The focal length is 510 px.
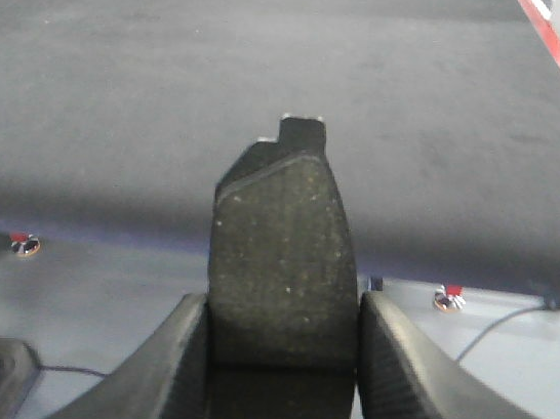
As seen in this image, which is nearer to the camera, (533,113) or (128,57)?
(533,113)

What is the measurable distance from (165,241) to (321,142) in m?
0.42

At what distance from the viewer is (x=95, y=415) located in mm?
71

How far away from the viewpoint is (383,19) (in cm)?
90.9

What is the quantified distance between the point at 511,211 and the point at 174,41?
579 mm

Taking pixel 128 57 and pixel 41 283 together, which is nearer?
pixel 128 57

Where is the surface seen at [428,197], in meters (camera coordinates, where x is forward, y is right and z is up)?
(0.520, 0.152, 0.013)

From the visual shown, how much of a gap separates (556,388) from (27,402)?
134.3cm

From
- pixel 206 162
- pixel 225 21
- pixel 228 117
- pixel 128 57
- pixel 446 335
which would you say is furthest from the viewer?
pixel 446 335

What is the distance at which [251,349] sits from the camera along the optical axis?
0.12 m

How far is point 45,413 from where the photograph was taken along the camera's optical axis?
1.24 meters

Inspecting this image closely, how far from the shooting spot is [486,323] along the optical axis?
149.5 centimetres

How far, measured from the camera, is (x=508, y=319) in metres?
1.51

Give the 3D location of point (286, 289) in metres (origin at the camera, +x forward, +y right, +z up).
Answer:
(0.115, 0.002, -0.018)

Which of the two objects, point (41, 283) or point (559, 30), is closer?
point (559, 30)

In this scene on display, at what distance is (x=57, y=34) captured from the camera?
843 millimetres

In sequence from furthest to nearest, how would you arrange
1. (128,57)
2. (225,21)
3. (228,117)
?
(225,21) > (128,57) > (228,117)

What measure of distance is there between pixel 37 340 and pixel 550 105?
134.4 centimetres

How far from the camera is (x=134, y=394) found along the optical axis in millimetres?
77

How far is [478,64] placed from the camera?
76.5 centimetres

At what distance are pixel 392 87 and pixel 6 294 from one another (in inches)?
52.66

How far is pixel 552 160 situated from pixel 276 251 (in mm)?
551

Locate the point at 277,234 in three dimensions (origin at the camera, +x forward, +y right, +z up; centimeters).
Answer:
(11.8, -0.1, -0.6)
